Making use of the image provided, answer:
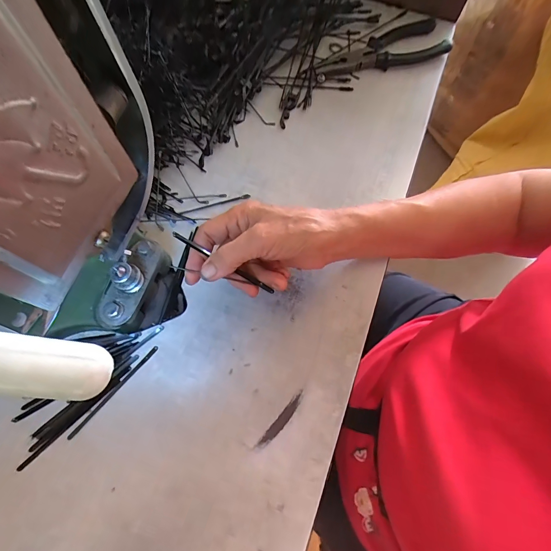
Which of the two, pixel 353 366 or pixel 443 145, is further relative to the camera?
pixel 443 145

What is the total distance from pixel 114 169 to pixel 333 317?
0.225 meters

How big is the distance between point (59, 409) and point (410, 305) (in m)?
0.446

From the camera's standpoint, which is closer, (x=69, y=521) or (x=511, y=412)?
(x=511, y=412)

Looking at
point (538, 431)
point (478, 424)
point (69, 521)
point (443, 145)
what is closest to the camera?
point (538, 431)

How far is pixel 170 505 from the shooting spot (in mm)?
266

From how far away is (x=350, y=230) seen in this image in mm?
272

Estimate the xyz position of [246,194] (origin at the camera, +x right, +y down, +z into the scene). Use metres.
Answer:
(-0.031, -0.088, 0.358)

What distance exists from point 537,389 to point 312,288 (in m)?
0.186

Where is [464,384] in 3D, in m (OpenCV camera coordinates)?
(0.138, 0.079, 0.239)

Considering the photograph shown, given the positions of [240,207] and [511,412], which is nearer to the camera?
[511,412]

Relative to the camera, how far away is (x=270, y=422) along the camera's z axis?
287 millimetres

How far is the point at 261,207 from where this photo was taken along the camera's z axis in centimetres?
27.1

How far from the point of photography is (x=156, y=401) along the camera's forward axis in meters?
0.289

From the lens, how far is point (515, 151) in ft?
3.242

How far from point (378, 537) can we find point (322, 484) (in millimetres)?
117

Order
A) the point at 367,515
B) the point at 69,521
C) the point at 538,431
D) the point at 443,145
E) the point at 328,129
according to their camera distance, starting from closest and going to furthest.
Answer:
the point at 538,431, the point at 69,521, the point at 367,515, the point at 328,129, the point at 443,145

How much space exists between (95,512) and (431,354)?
312 millimetres

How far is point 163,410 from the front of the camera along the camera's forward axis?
0.938 feet

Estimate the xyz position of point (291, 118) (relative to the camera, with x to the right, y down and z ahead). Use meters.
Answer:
(0.019, -0.186, 0.389)

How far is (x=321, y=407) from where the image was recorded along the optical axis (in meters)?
0.292

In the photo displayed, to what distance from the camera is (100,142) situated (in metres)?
0.156
